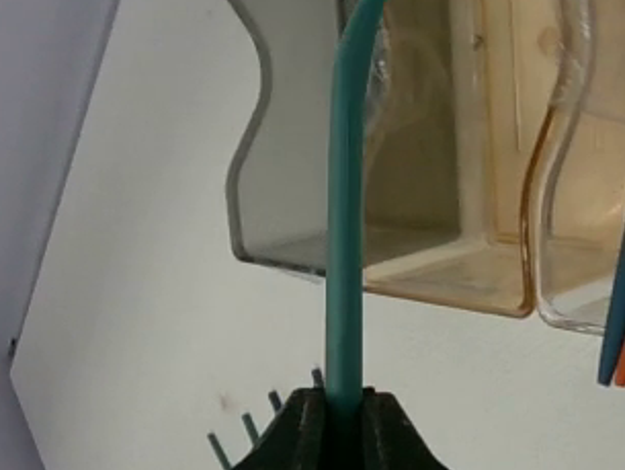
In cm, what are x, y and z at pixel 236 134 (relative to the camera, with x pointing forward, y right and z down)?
(45.9, -4.2, -5.5)

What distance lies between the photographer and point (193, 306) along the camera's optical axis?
541mm

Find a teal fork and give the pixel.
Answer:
[355,173]

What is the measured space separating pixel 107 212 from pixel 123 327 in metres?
0.093

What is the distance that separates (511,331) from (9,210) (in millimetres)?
556

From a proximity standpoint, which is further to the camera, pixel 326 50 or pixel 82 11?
pixel 82 11

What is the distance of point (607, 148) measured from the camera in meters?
0.268

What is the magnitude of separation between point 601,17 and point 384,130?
0.086 meters

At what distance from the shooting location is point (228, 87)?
0.457 metres

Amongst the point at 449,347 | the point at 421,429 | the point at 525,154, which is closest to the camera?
the point at 525,154

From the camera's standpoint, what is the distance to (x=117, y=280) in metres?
0.645

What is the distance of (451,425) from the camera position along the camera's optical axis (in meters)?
0.351

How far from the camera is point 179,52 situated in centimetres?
49.7

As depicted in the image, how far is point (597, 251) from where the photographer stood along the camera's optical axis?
264 millimetres

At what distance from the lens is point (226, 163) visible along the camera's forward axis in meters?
0.473

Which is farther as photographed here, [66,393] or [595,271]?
[66,393]

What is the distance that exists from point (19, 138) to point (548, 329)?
1.637ft

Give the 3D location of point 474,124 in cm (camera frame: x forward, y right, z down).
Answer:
(31.4, 6.3, -4.2)
